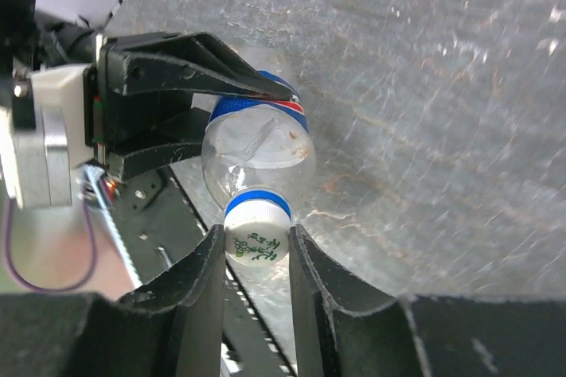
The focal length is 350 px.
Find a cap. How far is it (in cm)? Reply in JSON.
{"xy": [258, 220], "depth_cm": 14.4}
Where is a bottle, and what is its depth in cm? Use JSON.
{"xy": [258, 154], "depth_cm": 19.0}
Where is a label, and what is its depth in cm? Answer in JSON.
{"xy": [230, 103], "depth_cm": 22.4}
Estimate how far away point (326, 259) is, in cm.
10.3
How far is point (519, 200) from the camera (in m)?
0.251
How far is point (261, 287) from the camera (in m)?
0.346
